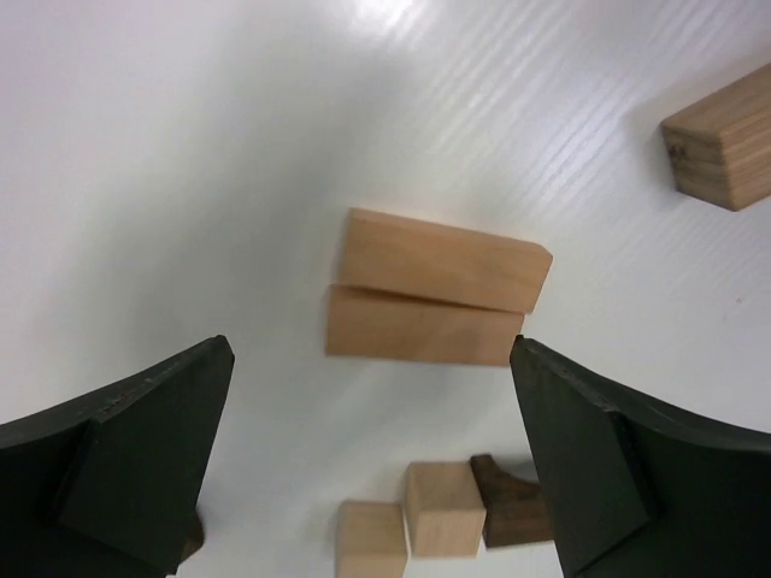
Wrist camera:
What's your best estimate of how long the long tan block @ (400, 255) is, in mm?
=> About 74 mm, I think.
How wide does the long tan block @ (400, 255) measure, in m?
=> Probably around 0.03 m.
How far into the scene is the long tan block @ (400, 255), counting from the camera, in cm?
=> The long tan block @ (400, 255) sits about 17 cm away.
